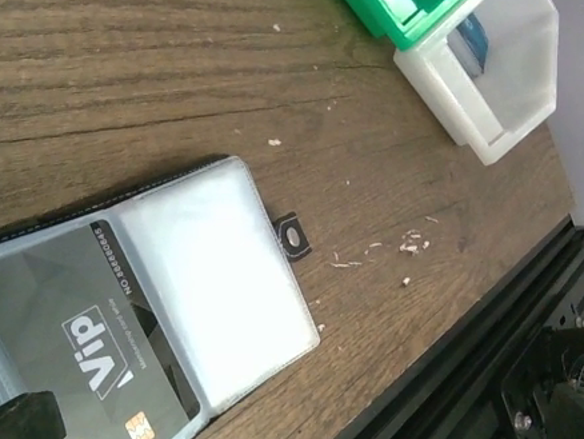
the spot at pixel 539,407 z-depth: 394 mm
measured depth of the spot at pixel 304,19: 342 mm
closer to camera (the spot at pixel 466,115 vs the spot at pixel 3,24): the spot at pixel 3,24
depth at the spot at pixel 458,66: 378 mm
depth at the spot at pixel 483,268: 427 mm
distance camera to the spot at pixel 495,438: 372 mm
